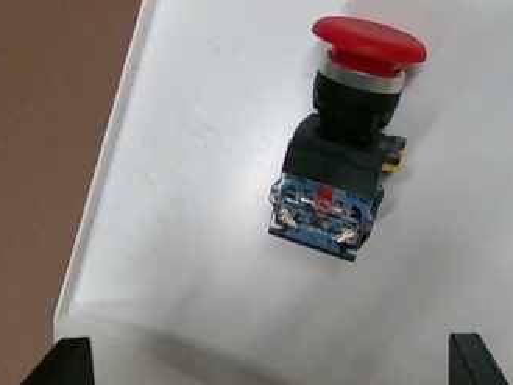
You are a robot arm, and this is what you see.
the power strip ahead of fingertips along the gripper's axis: No power strip in view.
